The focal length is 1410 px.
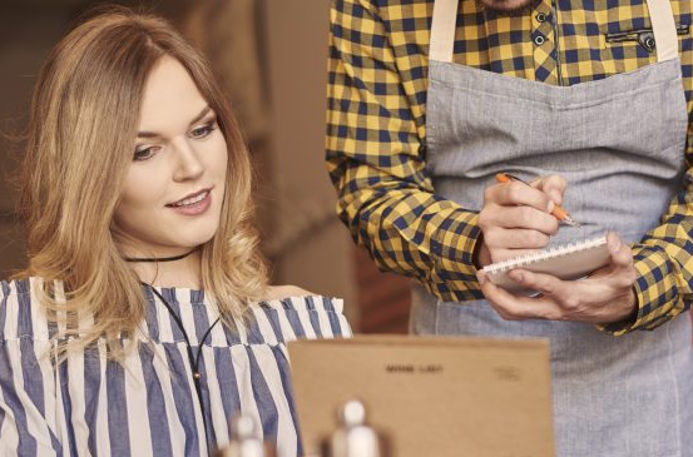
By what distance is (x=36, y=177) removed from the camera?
6.06 feet

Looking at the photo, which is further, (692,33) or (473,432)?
(692,33)

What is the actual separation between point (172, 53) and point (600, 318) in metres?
0.67

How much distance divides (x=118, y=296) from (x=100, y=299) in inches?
1.1

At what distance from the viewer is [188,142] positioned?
1.85 metres

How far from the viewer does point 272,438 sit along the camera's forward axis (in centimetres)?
174

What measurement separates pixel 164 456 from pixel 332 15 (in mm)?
746

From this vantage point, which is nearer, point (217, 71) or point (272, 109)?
point (217, 71)

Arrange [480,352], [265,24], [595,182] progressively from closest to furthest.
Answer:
[480,352] < [595,182] < [265,24]

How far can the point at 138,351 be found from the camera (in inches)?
68.1

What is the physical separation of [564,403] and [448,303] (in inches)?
8.5

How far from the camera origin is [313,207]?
5561 mm

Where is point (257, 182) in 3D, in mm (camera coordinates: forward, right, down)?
(2164, -137, -71)

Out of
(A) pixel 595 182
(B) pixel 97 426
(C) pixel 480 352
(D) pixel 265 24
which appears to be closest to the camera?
(C) pixel 480 352

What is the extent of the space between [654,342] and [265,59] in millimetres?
4370

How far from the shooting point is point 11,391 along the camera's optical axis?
5.24ft

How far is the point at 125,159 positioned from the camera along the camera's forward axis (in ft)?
5.81

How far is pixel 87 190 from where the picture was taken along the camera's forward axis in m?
1.77

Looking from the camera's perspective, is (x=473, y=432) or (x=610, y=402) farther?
(x=610, y=402)

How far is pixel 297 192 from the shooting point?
18.9ft

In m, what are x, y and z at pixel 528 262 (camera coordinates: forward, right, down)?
(1.57, 0.20, 0.04)

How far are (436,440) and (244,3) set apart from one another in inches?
207

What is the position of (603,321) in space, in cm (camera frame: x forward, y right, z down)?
(177, 32, 12)
